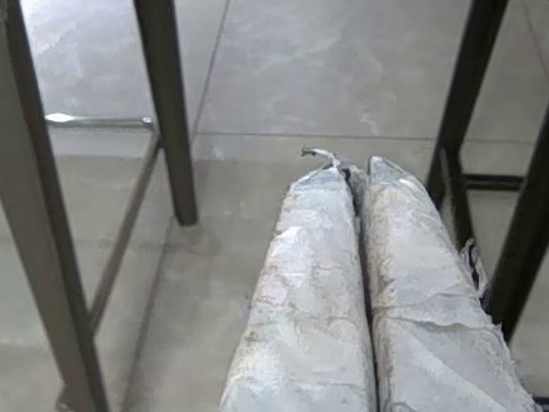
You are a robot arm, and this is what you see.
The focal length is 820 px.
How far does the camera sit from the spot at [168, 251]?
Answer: Approx. 113.8 cm
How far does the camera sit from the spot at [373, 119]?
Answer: Approx. 137.5 cm
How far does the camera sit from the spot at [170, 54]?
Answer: Approx. 97.7 cm
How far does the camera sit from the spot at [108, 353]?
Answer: Approx. 99.8 cm
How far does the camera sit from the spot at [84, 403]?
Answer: Approx. 76.1 cm
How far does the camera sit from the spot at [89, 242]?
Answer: Approx. 115.5 cm
